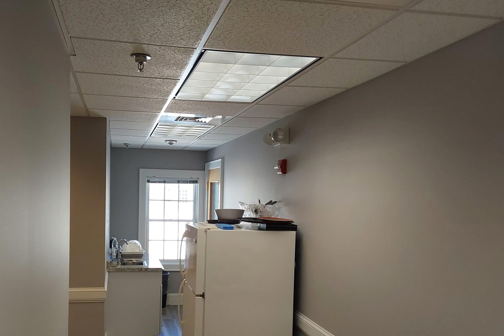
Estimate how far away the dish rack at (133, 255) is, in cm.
620.5
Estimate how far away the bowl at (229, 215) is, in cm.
395.5
